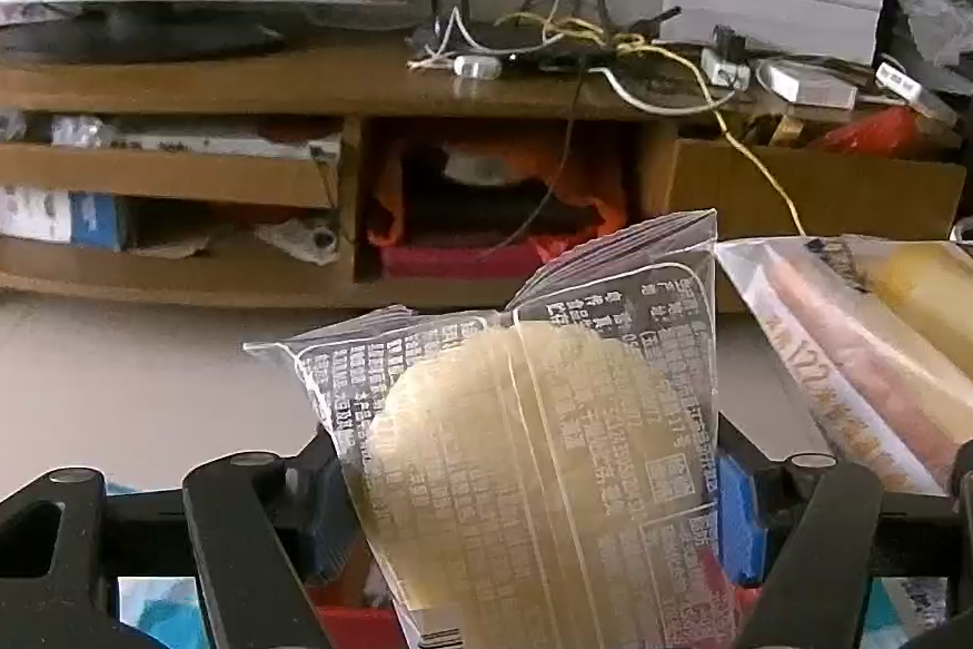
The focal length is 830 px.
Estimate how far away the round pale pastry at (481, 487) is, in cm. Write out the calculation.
Real size ≈ 5.0 cm
Endpoints: (359, 487), (702, 487)
Size in the image = 702 - 359 = 343 px
Distance = focal length * real size / size in the image = 830 * 5.0 / 343 = 12.1 cm
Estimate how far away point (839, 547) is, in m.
0.080
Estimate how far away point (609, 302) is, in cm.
13.1
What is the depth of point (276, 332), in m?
1.168
